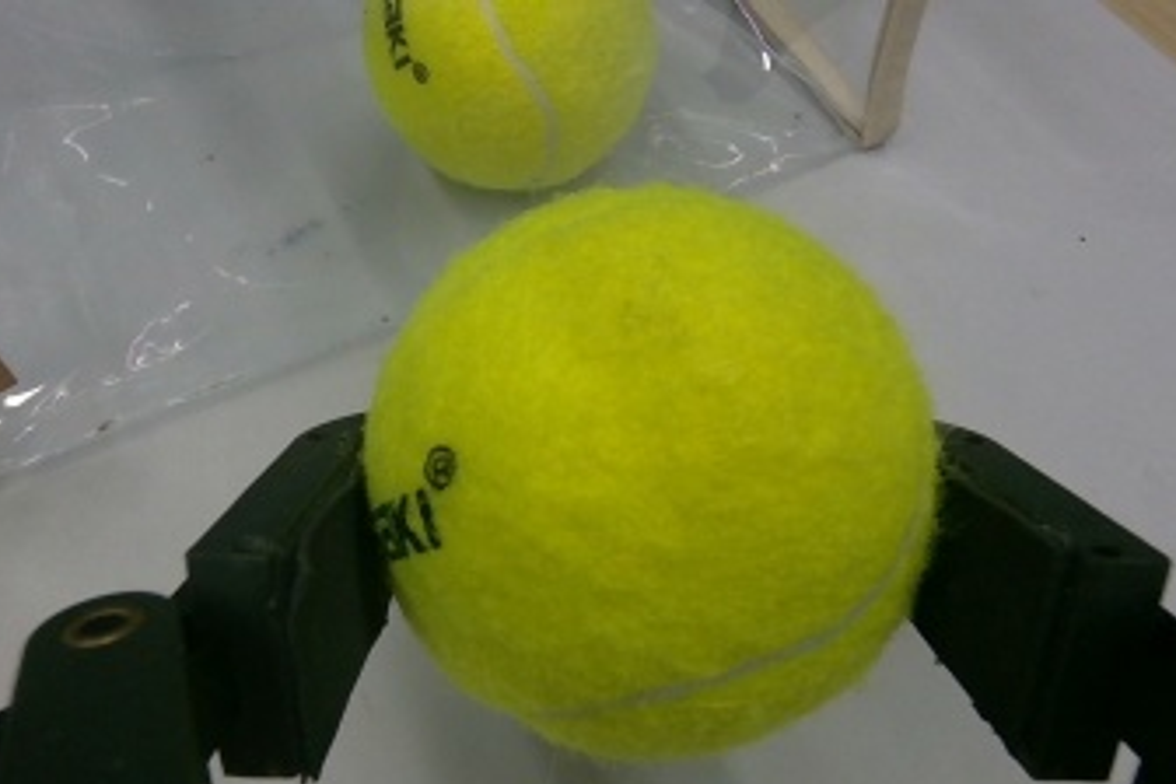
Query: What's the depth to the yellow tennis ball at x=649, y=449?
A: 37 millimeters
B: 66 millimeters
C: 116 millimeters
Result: B
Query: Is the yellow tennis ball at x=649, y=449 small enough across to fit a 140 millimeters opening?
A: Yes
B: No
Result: A
